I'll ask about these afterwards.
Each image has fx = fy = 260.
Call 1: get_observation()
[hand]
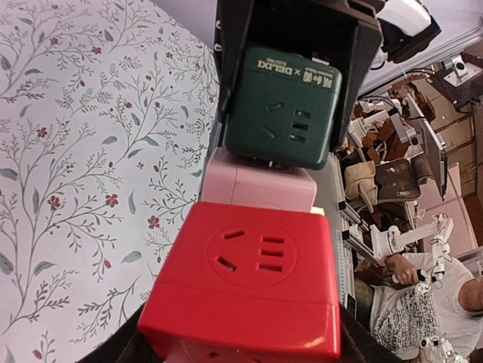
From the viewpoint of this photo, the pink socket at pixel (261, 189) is 12.8 centimetres away.
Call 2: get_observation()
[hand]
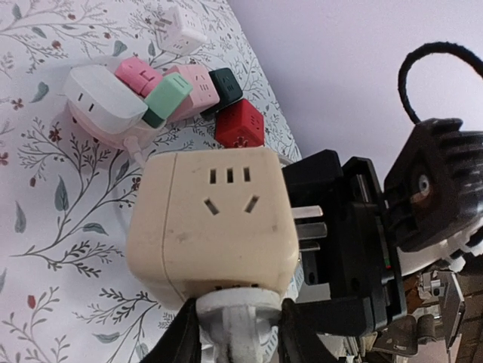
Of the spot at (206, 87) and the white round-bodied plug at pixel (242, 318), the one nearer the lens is the white round-bodied plug at pixel (242, 318).
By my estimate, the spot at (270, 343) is 37.0 centimetres from the camera.
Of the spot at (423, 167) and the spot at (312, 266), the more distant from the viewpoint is the spot at (312, 266).
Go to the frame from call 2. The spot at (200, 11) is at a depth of 47.5 centimetres.
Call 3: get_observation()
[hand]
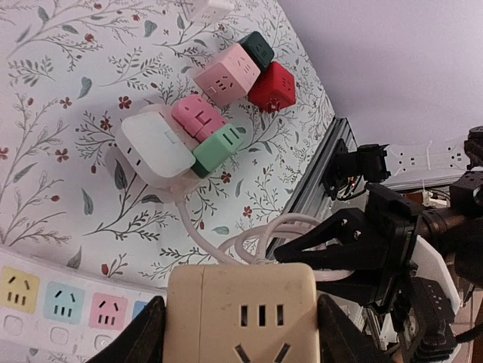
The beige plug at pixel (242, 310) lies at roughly 8.2 centimetres from the camera.
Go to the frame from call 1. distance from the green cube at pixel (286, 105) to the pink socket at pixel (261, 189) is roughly 4.4 centimetres
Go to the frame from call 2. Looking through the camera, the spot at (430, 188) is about 6.7 centimetres away.
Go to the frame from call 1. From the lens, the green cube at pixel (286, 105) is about 12.3 centimetres away.
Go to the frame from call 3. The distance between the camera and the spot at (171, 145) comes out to 21.7 centimetres.
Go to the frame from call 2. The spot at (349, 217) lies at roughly 13.0 centimetres from the camera.
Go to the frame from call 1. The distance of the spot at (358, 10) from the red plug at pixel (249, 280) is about 16.7 centimetres.
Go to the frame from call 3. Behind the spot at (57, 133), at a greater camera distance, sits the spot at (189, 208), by 10.2 centimetres.
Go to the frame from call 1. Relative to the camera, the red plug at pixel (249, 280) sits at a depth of 7.4 centimetres.
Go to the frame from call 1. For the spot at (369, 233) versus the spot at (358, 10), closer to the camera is the spot at (358, 10).
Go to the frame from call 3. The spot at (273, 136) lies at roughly 45.5 centimetres from the camera.
